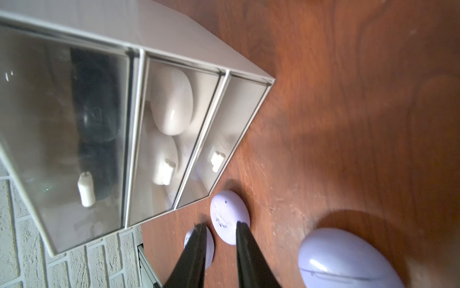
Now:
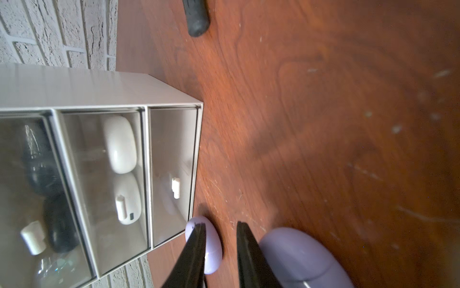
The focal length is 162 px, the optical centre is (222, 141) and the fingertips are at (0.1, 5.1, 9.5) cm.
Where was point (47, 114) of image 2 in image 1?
[131, 54]
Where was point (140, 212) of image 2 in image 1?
[174, 176]
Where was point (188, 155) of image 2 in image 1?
[233, 130]
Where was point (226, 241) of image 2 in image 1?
[256, 221]
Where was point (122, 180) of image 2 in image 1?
[164, 141]
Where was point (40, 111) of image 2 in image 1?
[126, 48]
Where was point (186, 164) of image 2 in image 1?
[227, 138]
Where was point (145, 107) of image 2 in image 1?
[227, 71]
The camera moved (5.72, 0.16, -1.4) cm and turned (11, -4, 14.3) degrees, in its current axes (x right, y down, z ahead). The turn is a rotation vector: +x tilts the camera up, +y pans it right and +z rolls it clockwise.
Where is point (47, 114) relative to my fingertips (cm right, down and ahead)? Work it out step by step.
Same point in image 1: (131, 54)
Lens distortion: small
Corrected for the turn = (131, 54) rotated by (-11, 4, -14.3) degrees = (138, 113)
Shift in x = 138 - 47 = 91 px
Pixels from centre = 138 - 222 = -84 px
Depth = (focal length * move right - pixels from centre * move ahead) / shift = (162 * 5.72 - (-84) * (-1.4)) / 91 = (926.64 - 117.6) / 91 = 809.04 / 91 = 8.9 cm
Right of the camera = (x - centre x) * depth / focal length = (47 - 222) * 8.9 / 162 = -9.6 cm
Down from the camera = (y - centre y) * depth / focal length = (114 - 141) * 8.9 / 162 = -1.5 cm
Offset = (right, down, depth) - fingertips = (-9.6, -1.5, 8.9) - (0.1, 5.1, 9.5) = (-9.7, -6.6, -0.6) cm
If I closed now, would that point be between the fingertips? no
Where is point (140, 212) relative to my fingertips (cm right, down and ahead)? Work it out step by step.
Same point in image 1: (174, 176)
Lens distortion: small
Corrected for the turn = (174, 176) rotated by (-11, 4, -14.3) degrees = (198, 219)
Shift in x = 198 - 140 = 58 px
Pixels from centre = 198 - 222 = -24 px
Depth = (focal length * move right - pixels from centre * move ahead) / shift = (162 * 5.72 - (-24) * (-1.4)) / 58 = (926.64 - 33.6) / 58 = 893.04 / 58 = 15.4 cm
Right of the camera: about -7.8 cm
Down from the camera: about 6.3 cm
Offset = (right, down, depth) - fingertips = (-7.8, 6.3, 15.4) - (0.1, 5.1, 9.5) = (-7.9, 1.2, 5.9) cm
If I closed now, would that point be between the fingertips? no
